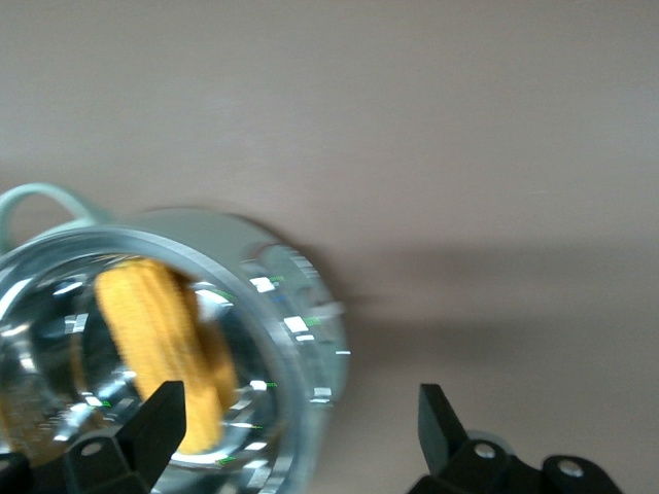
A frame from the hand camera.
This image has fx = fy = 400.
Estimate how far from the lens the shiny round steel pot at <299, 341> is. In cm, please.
That's 23.5 centimeters.
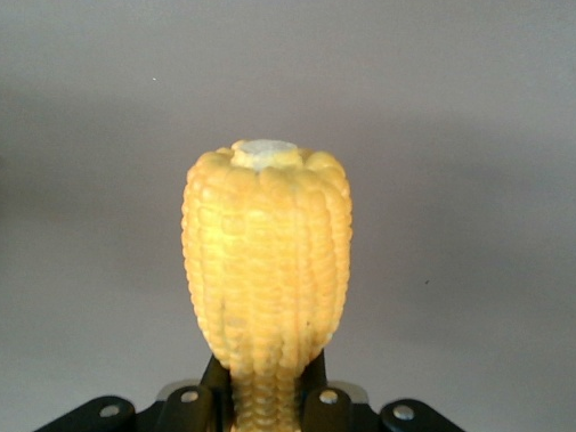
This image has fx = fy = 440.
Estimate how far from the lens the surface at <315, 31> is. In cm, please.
That's 31.1 centimeters.
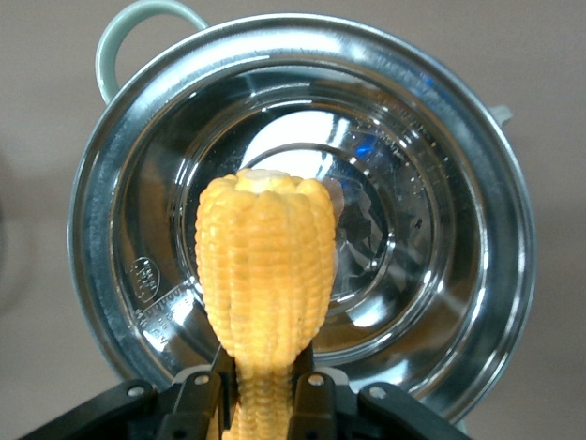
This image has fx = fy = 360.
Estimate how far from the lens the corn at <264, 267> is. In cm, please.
That's 12.5 centimeters.
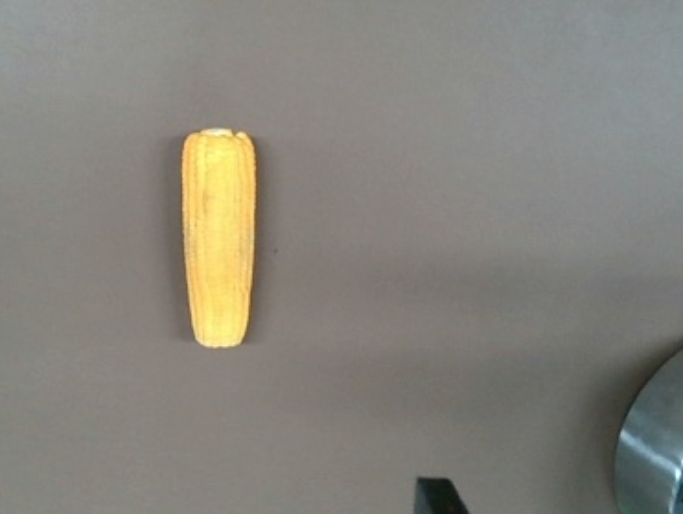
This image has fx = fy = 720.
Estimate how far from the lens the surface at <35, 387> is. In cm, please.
That's 52.7 centimeters.
